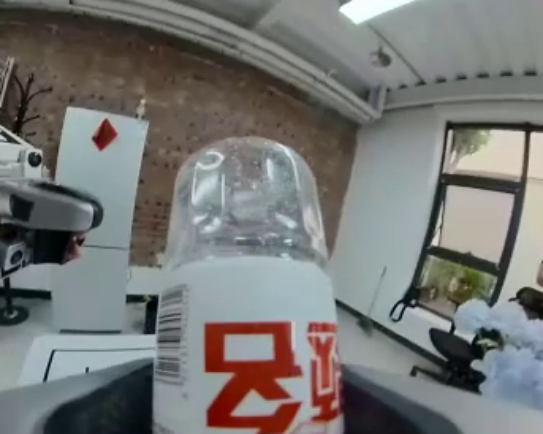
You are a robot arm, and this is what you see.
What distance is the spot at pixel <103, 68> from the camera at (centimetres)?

Around 165.7 cm

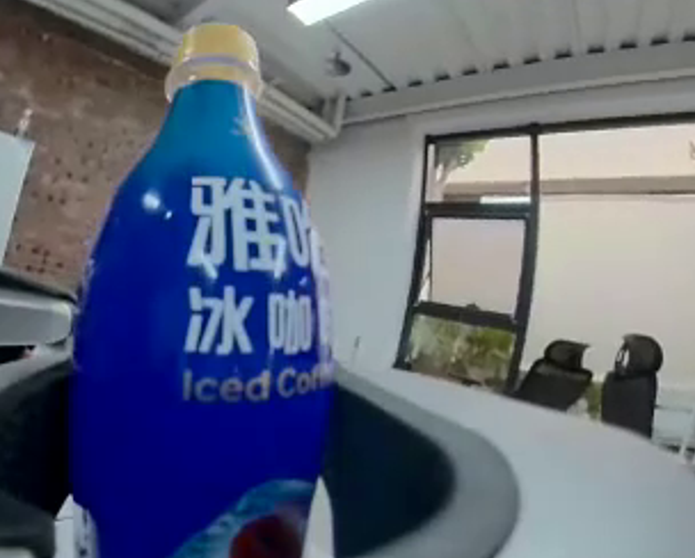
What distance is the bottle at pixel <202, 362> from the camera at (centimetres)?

Around 6.6 cm

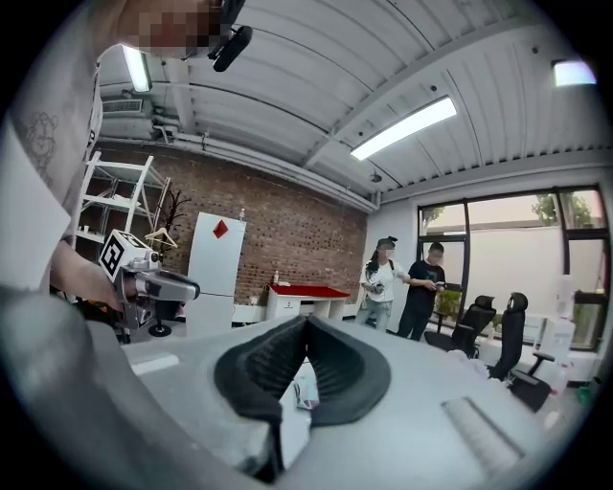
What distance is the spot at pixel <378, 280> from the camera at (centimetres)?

Around 147.4 cm

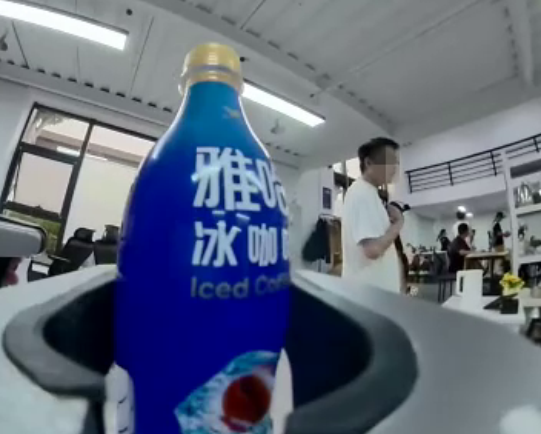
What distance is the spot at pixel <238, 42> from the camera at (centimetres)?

Around 154.0 cm

